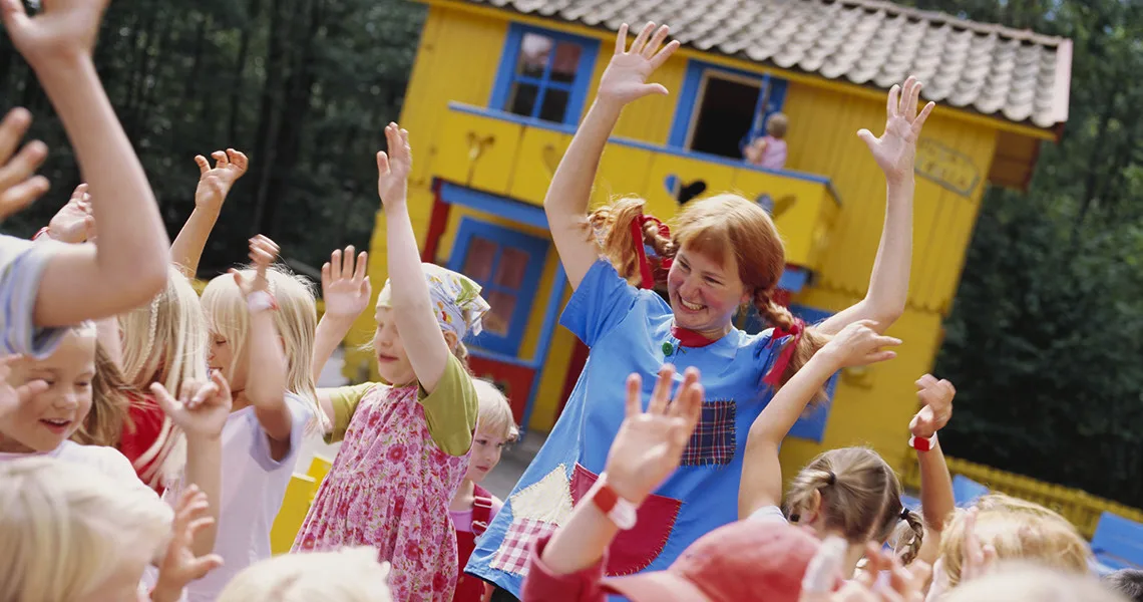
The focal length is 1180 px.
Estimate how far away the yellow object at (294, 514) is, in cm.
363.3
